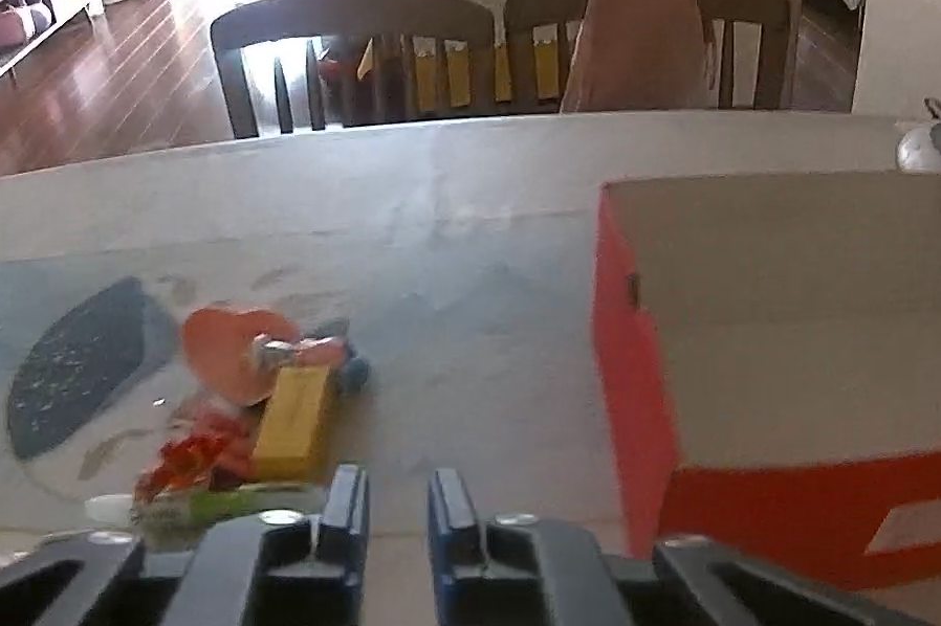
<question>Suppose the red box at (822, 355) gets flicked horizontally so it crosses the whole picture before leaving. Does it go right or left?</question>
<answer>left</answer>
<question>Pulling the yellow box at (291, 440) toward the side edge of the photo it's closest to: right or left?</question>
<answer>left</answer>
